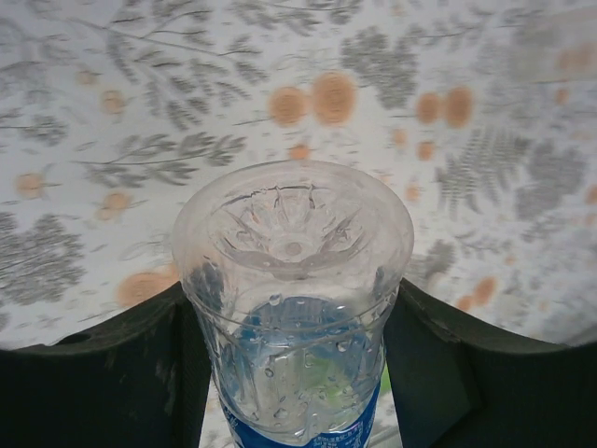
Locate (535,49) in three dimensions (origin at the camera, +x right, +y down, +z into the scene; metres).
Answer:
(0.262, -0.190, 0.393)

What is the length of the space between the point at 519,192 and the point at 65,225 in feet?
1.552

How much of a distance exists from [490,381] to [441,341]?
0.75 inches

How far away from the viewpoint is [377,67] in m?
0.306

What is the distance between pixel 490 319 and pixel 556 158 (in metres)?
0.226

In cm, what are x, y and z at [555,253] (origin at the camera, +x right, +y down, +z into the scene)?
(37.6, 4.1, 52.2)

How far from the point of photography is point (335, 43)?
0.928 feet

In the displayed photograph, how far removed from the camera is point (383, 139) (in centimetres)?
32.8

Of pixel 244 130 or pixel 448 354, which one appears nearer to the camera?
pixel 448 354

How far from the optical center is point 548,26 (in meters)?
0.392

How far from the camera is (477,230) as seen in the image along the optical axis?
16.65 inches

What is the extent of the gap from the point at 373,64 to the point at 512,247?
31.6 cm

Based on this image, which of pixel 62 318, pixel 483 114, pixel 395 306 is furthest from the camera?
pixel 483 114

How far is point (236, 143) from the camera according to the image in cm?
26.7

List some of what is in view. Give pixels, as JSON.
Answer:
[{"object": "blue-labelled bottle", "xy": [293, 308]}]

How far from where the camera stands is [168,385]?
0.091 meters

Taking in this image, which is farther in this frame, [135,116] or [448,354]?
[135,116]

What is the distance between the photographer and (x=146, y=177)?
24.5 centimetres
